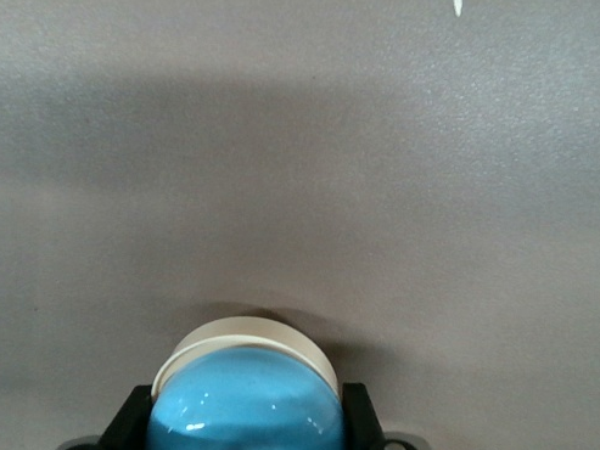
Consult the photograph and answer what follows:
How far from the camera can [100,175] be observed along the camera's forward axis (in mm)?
150

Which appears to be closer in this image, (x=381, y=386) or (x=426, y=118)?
(x=426, y=118)

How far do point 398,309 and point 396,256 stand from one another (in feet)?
0.06

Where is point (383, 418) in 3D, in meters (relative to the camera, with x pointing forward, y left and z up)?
(0.165, -0.029, -0.068)

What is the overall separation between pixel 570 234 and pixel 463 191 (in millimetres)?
36

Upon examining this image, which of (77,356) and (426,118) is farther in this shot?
(77,356)

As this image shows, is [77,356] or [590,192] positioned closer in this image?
[590,192]

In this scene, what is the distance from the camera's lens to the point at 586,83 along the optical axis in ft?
0.45

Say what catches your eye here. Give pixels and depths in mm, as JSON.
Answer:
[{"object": "bell", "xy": [247, 426], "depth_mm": 116}]

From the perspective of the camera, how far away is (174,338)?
0.16 m

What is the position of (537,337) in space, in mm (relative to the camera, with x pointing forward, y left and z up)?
(156, -77, -37)

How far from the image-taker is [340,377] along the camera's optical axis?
0.533ft

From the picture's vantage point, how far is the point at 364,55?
138mm

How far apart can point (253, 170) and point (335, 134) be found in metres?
0.03

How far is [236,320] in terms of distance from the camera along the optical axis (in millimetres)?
145

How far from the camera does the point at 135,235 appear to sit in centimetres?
15.4

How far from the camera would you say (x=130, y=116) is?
0.14 metres

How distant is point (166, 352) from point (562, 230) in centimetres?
13.6
